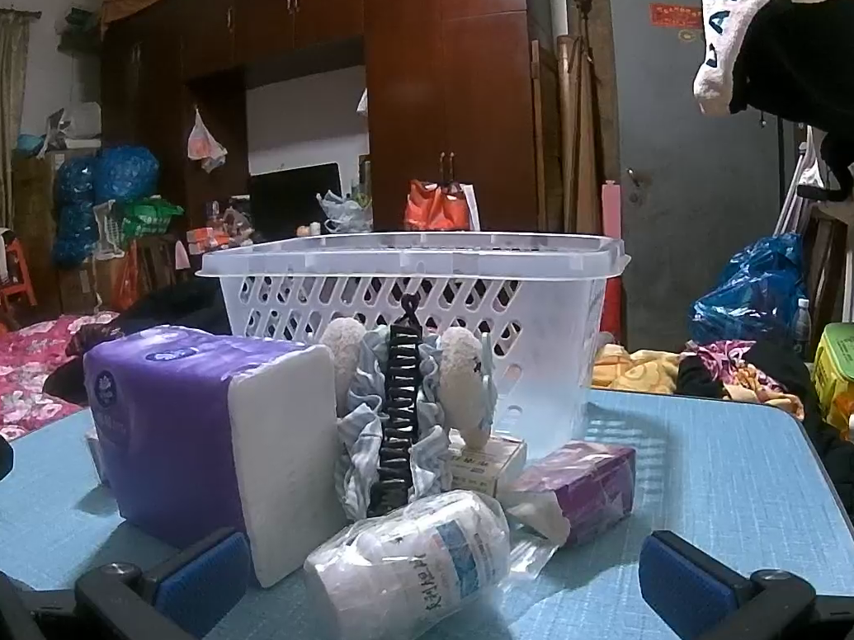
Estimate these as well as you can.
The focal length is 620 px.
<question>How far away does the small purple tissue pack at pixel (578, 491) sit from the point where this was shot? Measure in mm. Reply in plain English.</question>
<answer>The camera is 268 mm from the small purple tissue pack at pixel (578, 491).</answer>
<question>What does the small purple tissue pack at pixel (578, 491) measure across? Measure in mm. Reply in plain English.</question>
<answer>46 mm wide.</answer>
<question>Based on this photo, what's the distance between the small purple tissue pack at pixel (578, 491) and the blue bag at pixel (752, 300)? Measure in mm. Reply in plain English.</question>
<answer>Roughly 1423 mm.</answer>
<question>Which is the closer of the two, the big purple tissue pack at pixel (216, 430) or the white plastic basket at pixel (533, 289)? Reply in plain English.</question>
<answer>the big purple tissue pack</answer>
